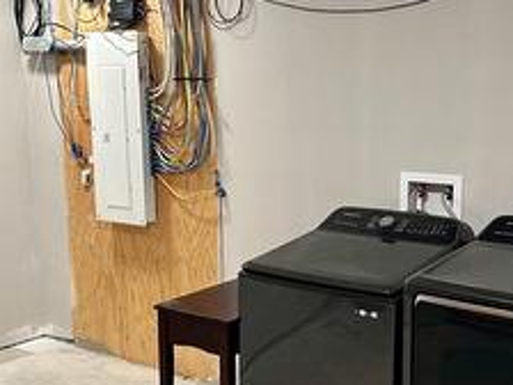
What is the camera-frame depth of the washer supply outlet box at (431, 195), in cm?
313.7
